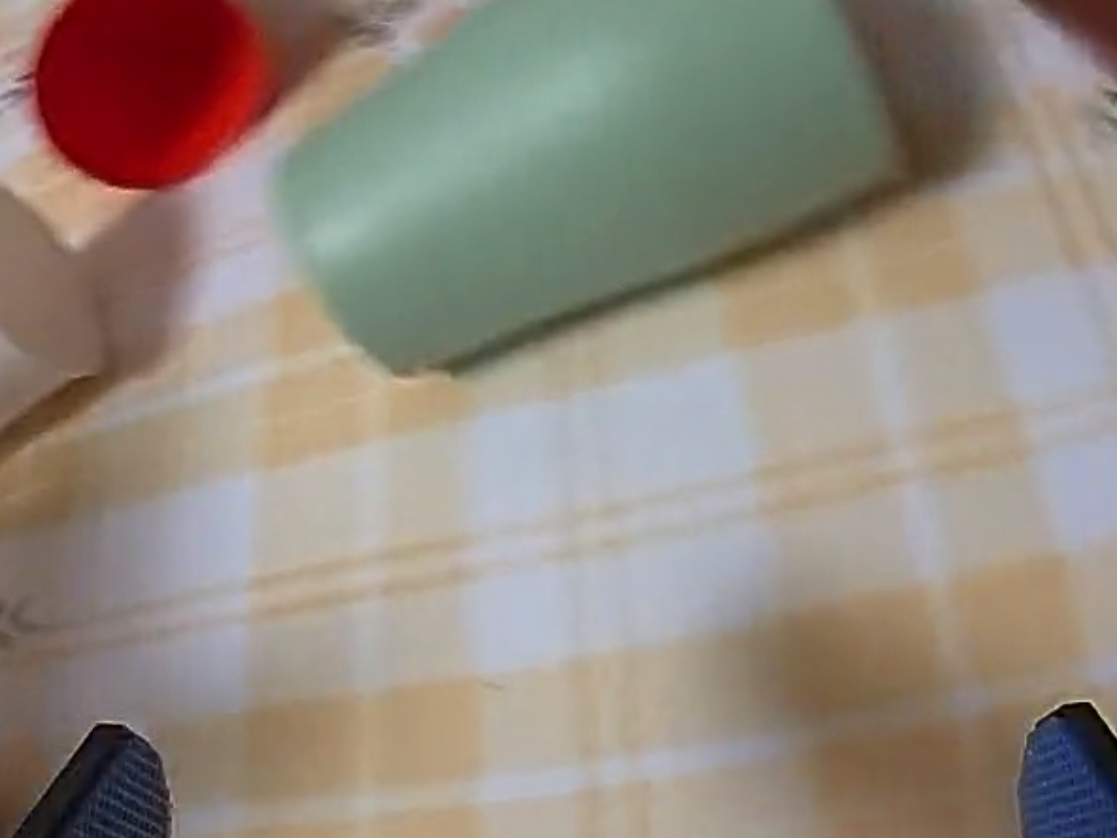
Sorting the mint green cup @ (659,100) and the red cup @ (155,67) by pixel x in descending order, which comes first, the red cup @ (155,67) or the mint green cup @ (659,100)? the mint green cup
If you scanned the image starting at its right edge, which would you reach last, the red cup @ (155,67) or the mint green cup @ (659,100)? the red cup
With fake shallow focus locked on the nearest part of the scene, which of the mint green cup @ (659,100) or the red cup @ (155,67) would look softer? the red cup
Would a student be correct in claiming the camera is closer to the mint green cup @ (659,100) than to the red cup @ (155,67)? yes
